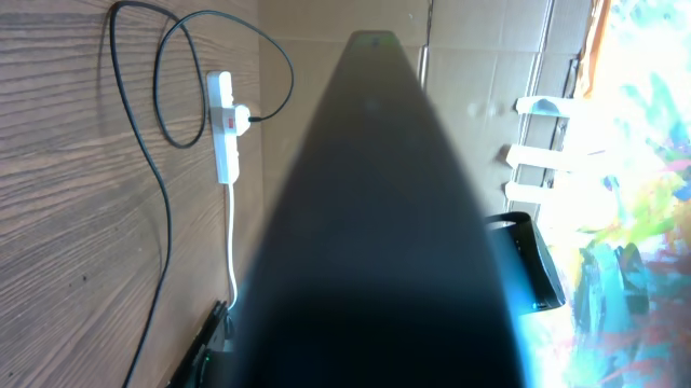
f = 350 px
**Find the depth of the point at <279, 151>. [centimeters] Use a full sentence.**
In camera coordinates, the point at <279, 151> has a depth of 102.4 cm.

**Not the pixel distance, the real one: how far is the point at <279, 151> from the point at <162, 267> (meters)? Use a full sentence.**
The distance from the point at <279, 151> to the point at <162, 267> is 0.592 m.

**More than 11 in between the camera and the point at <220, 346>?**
yep

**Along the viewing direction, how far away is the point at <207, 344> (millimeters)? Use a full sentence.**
The camera sees the point at <207, 344> at a depth of 598 mm.

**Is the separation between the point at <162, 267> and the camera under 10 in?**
nope

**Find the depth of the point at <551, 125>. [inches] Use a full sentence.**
In camera coordinates, the point at <551, 125> has a depth of 39.2 in.

